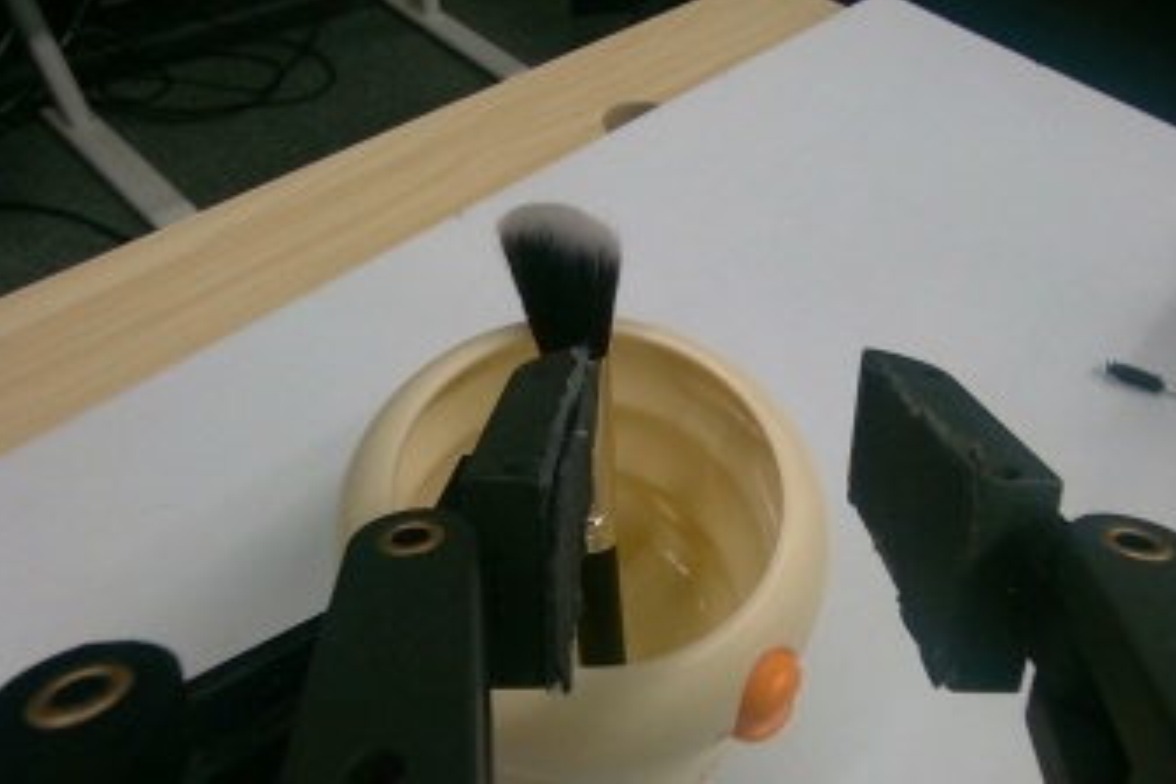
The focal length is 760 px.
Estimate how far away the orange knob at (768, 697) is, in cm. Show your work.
Real size ≈ 1.8 cm
Edge pixels: (754, 740), (784, 650)
Apparent size = sqrt((784 - 754)^2 + (740 - 650)^2) = 95 px
Depth = focal length * real size / apparent size = 760 * 1.8 / 95 = 14.4 cm
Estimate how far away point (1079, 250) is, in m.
0.391
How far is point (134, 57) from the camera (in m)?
1.544
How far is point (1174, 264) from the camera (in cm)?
39.4
